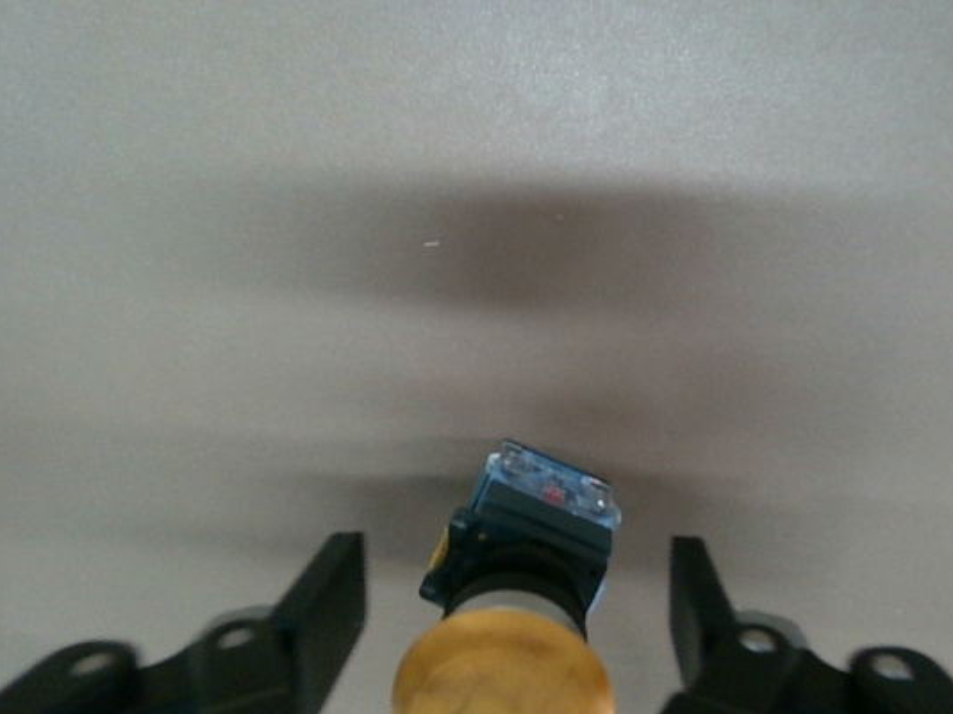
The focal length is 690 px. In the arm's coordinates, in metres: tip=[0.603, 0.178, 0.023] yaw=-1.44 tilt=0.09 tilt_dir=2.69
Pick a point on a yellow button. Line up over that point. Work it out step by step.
Yellow button: at (509, 636)
Going straight down, the gripper lands at: (533, 512)
Gap right in the picture ≈ 0.002 m
Gap up in the picture ≈ 0.018 m, ignoring height (the point only appears below the landing spot because of the viewpoint)
Picture right, in the arm's axes = (cos(yaw), sin(yaw)) = (cos(-1.44), sin(-1.44)) = (0.130, -0.991)
Picture up, in the arm's axes = (-sin(yaw), cos(yaw)) = (0.991, 0.130)
Move = gap right × picture right + gap up × picture up = 0.002 × (0.130, -0.991) + 0.018 × (0.991, 0.130) = (0.018, 0.000) m
Goal = tip + move = (0.603, 0.178) + (0.018, 0.000) = (0.621, 0.178) m
Length of the move = √(0.018² + 0.000²) = 0.018 m
Already lined up (within 0.02 m)? 0.018 < 0.02, so yes
